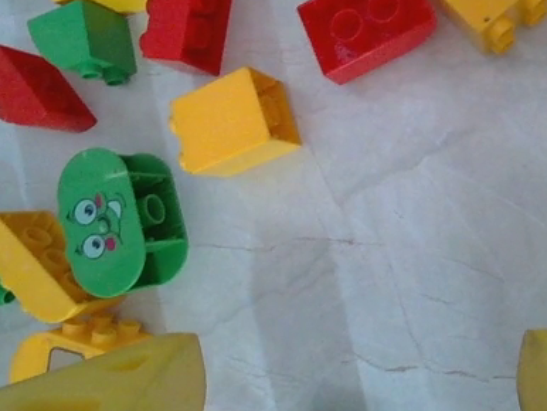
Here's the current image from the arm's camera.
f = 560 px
[request] Would nudging the camera rightward bring the small green lego seen at 119,209 closer to the middle of the view?
1: no
2: yes
[reply] 1
[request] From the camera's perspective, should a hand pushing the small green lego seen at 119,209 sideways toward the gripper start on its right or left side?
1: left
2: right
[reply] 1
